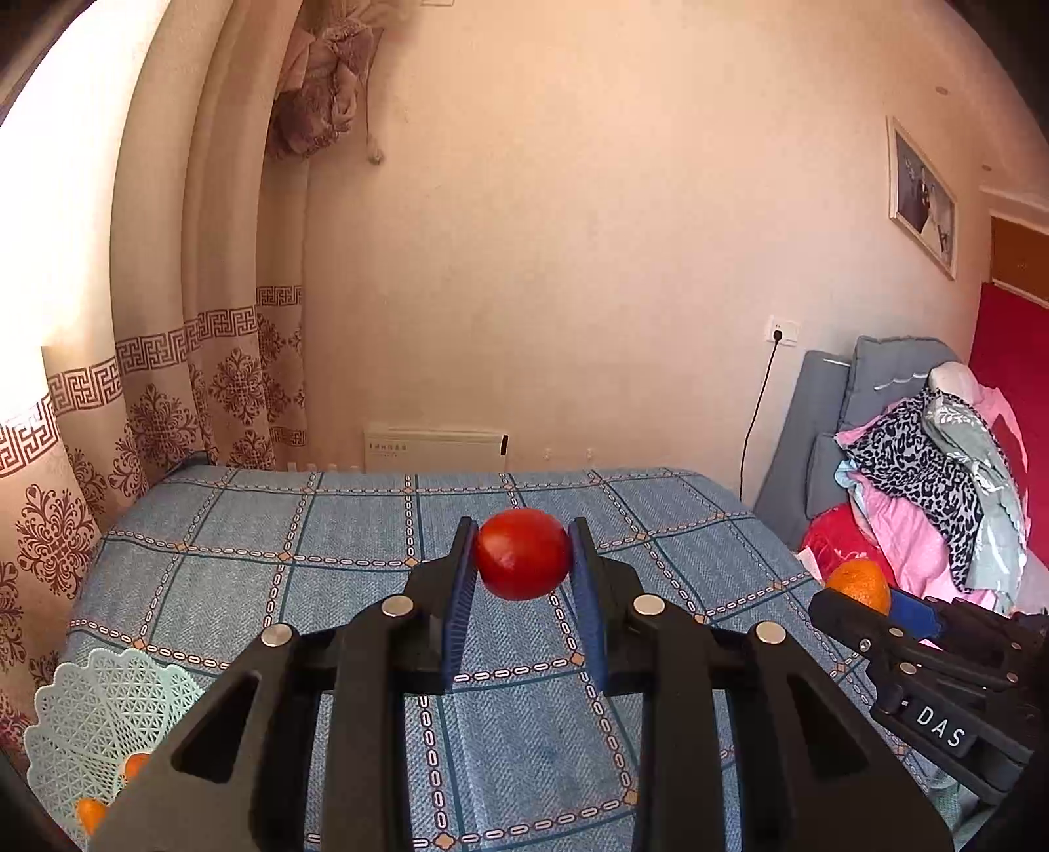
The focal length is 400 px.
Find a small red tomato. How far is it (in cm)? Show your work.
Pixel: (522, 551)
Edge pixels: (522, 508), (522, 600)
Span in pixels = 600 − 508 = 92 px
True span ≈ 2.6 cm
Depth = focal length × true span / span in pixels = 400 × 2.6 / 92 = 11.3 cm
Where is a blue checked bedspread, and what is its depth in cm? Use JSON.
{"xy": [518, 758], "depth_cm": 20.6}
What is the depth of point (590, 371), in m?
1.142
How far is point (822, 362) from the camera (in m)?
1.195
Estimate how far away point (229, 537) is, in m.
0.326
